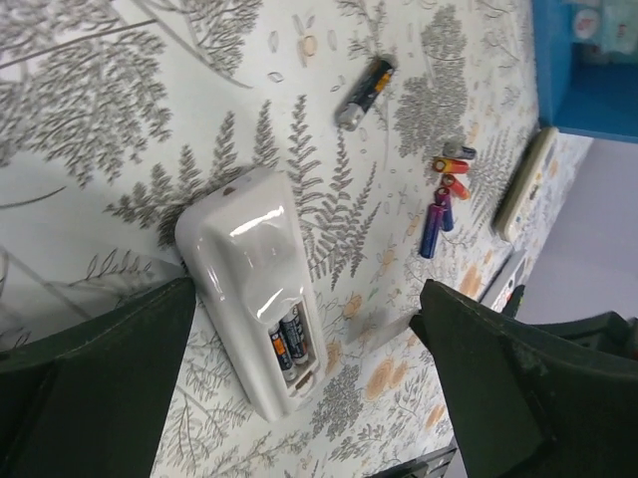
Input: Would the point at (x=396, y=433) be more than 0.3 metres from the camera in this shot?
Output: yes
Input: quick check: the point at (x=208, y=305) or the point at (x=104, y=184) closer to cam?
Output: The point at (x=104, y=184) is nearer the lens.
Input: what is distance between the point at (x=595, y=89) and the point at (x=375, y=255)
Use meters. No need to be exact.
Output: 0.36 metres
Input: need distance the point at (x=442, y=78) to the point at (x=104, y=184)
Use meters. No need to be exact.
Output: It comes to 0.21 metres.
